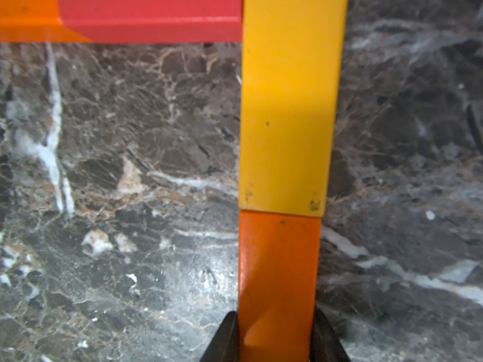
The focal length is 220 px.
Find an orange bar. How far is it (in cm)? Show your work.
Pixel: (279, 238)
Opposite edges: (238, 297), (314, 297)
Apparent span = 314 − 238 = 76 px
True span ≈ 2.8 cm
Distance from the camera = focal length × true span / apparent span = 220 × 2.8 / 76 = 8.1 cm
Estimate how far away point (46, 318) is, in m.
0.118
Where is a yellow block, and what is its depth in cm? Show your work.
Pixel: (294, 26)
Opposite edges: (241, 102), (335, 105)
Apparent span = √((335 − 241)² + (105 − 102)²) = 94 px
True span ≈ 2.9 cm
Distance from the camera = focal length × true span / apparent span = 220 × 2.9 / 94 = 6.8 cm
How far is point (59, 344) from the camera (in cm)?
12.1
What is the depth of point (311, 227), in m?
0.075
